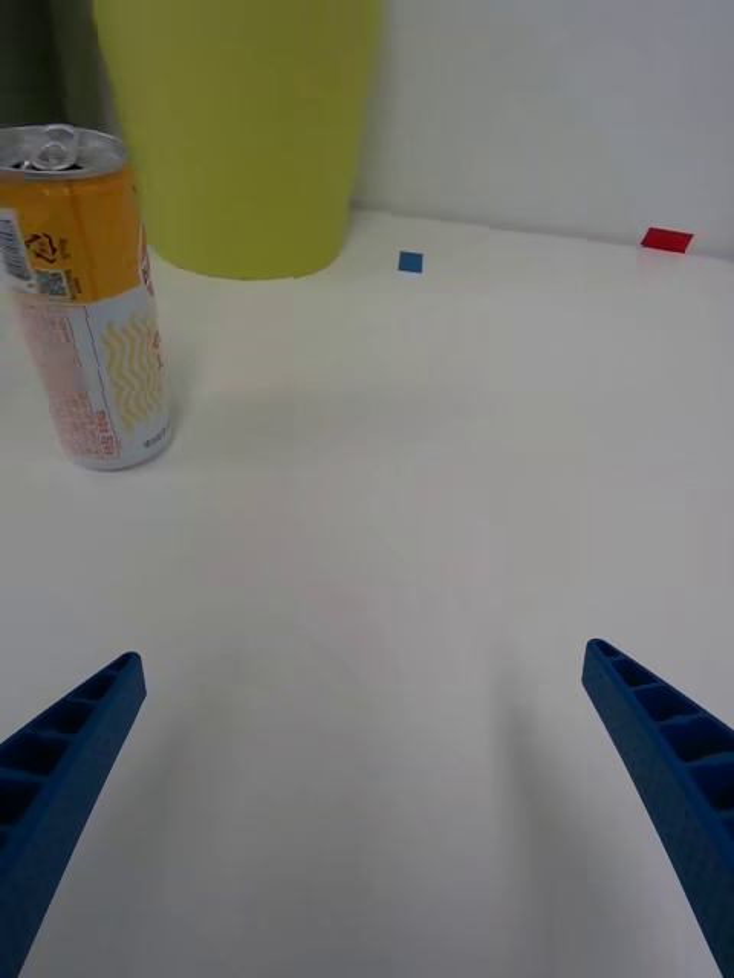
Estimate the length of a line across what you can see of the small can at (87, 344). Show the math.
Physical size: about 13.6 cm
Edges: (55, 126), (106, 467)
Size in the image = sqrt((106 - 55)^2 + (467 - 126)^2) = 345 px
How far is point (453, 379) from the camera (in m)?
0.37
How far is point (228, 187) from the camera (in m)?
0.39
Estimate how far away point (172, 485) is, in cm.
28.0
